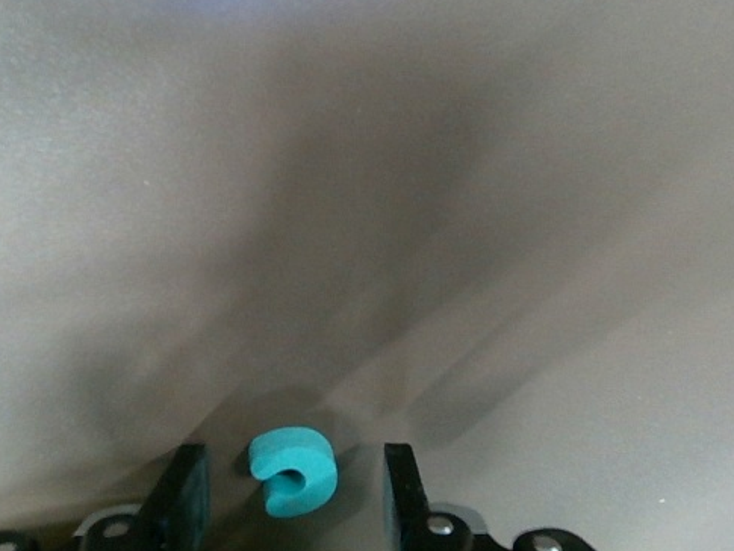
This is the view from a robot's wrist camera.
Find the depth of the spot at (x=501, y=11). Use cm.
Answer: About 11.9 centimeters.
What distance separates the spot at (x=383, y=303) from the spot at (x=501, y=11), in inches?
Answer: About 2.8 inches.
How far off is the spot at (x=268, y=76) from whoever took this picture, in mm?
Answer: About 116 millimeters.
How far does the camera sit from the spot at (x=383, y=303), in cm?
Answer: About 14.5 centimeters.
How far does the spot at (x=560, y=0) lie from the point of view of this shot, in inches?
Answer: About 4.8 inches.
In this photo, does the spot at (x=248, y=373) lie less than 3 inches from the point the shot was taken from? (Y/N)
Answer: N.
